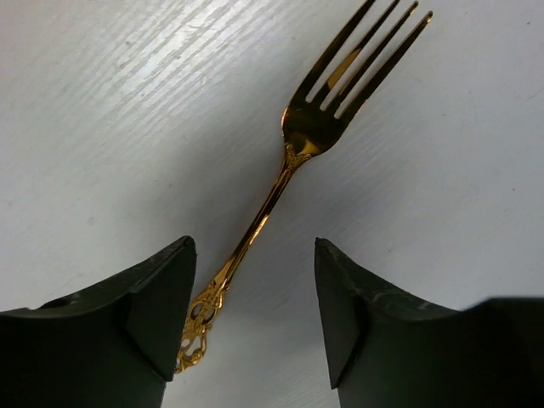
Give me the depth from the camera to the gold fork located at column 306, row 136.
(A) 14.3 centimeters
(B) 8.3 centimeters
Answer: A
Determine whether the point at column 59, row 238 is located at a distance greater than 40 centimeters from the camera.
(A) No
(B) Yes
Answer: A
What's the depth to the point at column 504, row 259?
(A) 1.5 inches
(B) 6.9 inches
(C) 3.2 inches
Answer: B
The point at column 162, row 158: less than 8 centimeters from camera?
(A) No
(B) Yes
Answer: A
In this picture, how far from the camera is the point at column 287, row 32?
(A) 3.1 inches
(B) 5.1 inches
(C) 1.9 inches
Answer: B
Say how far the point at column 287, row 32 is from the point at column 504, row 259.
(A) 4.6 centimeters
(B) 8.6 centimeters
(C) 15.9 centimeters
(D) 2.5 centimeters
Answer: C
